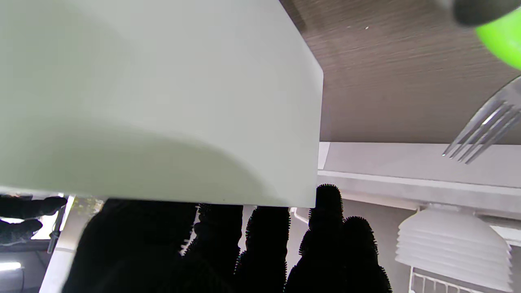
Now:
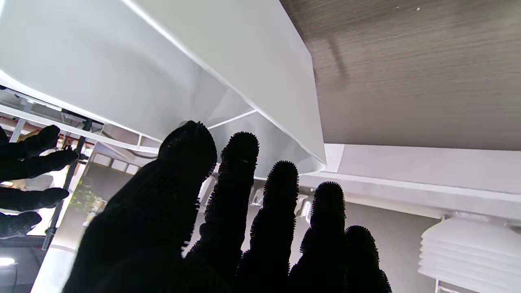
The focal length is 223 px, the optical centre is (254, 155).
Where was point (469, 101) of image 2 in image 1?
[431, 102]
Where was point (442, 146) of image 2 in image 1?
[418, 142]
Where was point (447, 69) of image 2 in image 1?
[404, 76]
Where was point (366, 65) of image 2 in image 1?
[333, 73]
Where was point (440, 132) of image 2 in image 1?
[413, 129]
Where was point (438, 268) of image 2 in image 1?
[413, 256]
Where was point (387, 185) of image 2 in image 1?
[368, 180]
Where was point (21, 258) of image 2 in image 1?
[27, 262]
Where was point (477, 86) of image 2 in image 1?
[434, 89]
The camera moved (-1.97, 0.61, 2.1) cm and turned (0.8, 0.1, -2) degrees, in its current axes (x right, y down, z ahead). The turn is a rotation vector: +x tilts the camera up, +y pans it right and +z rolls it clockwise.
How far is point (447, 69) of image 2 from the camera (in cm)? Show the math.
In image 1: (404, 76)
Lens distortion: small
Corrected for the turn = (404, 76) rotated by (-0.8, -0.1, 2) degrees = (405, 85)
Shift in x = 405 - 447 = -42 px
Pixels from centre = 405 - 254 = 151 px
Depth = (focal length * move right - pixels from centre * move ahead) / shift = (223 * (-1.97) - 151 * 2.1) / (-42) = (-439.31 - 317.1) / (-42) = -756.41 / (-42) = 18.0 cm
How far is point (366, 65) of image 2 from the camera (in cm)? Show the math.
In image 1: (333, 73)
Lens distortion: small
Corrected for the turn = (333, 73) rotated by (-0.8, -0.1, 2) degrees = (335, 79)
Shift in x = 335 - 366 = -31 px
Pixels from centre = 335 - 254 = 81 px
Depth = (focal length * move right - pixels from centre * move ahead) / shift = (223 * (-1.97) - 81 * 2.1) / (-31) = (-439.31 - 170.1) / (-31) = -609.41 / (-31) = 19.7 cm
